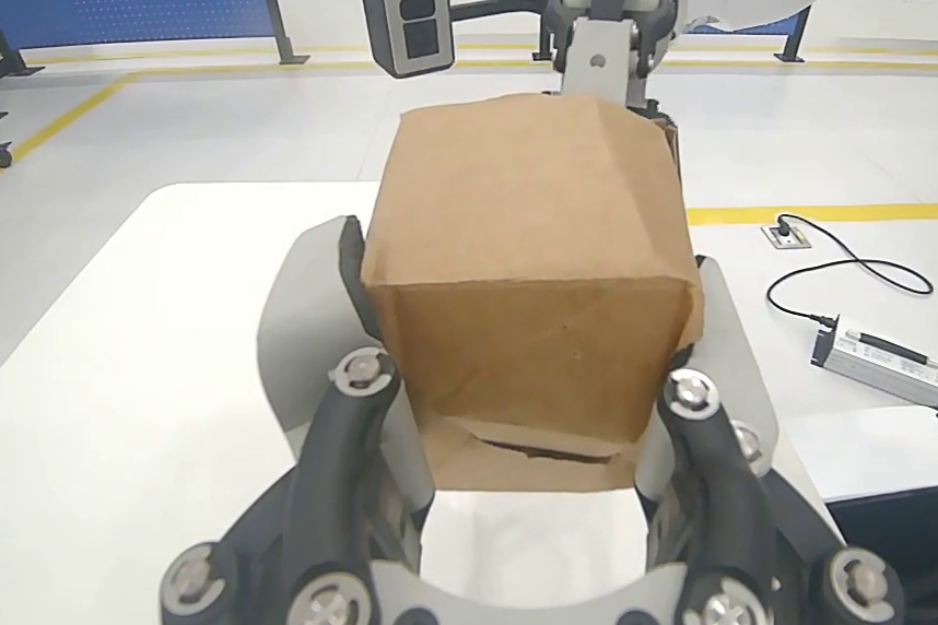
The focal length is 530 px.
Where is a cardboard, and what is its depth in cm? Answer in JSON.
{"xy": [531, 275], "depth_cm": 9.6}
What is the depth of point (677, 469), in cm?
8.4
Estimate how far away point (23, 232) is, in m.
1.565
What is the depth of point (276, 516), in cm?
7.8
